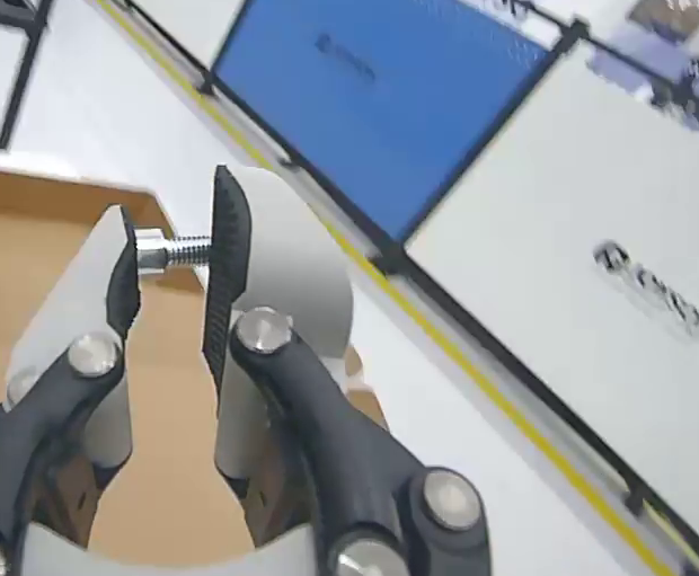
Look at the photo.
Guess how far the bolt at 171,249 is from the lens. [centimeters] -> 11.4 cm or so.
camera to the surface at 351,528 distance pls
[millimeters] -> Its depth is about 70 mm.
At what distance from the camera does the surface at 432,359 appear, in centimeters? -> Around 198.3 cm.
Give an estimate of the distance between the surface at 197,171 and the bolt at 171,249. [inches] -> About 78.1 in apart.
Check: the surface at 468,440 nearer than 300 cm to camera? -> Yep
